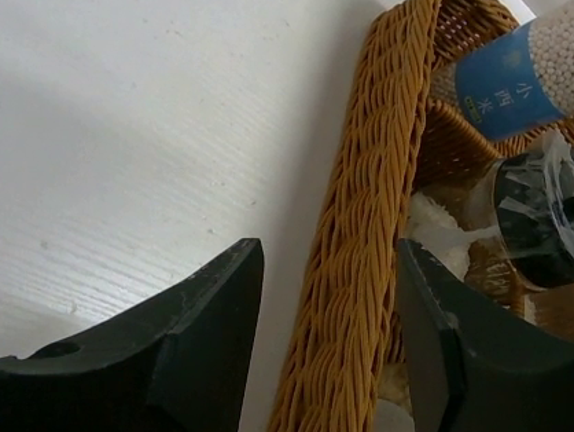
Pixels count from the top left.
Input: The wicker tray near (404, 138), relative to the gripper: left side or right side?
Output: right
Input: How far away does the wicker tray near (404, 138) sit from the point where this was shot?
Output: roughly 25.2 centimetres
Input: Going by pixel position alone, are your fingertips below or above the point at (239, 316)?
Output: above
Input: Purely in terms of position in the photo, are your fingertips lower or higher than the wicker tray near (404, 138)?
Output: lower
